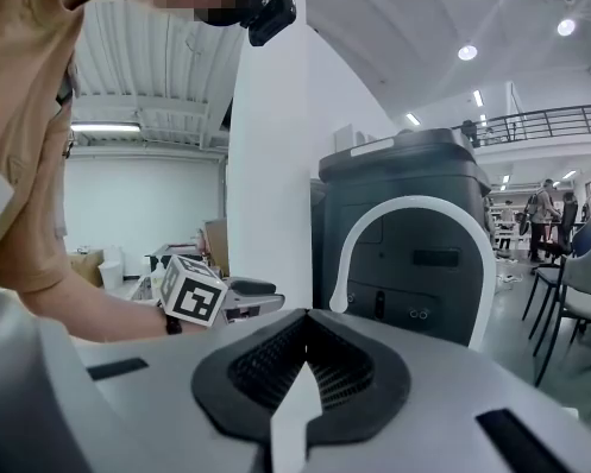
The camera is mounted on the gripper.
Q1. In terms of distance to the camera, which is greater: the surface at (203, 163) or the surface at (325, 149)?
A1. the surface at (203, 163)

Q2. In terms of distance to the camera, which is greater: the surface at (199, 124) or the surface at (382, 351)?
A2. the surface at (199, 124)

Q3. In terms of distance to the camera, which is greater: the surface at (473, 213) or the surface at (190, 172)?
A3. the surface at (190, 172)

Q4. distance from the surface at (325, 149) to the surface at (473, 213)?
A4. 1.75 metres

Q5. What's the distance to the surface at (196, 296) from the camera position?
A5. 0.22 metres

Q6. The surface at (199, 124) from the surface at (196, 296), distance?
A6. 3.62 metres

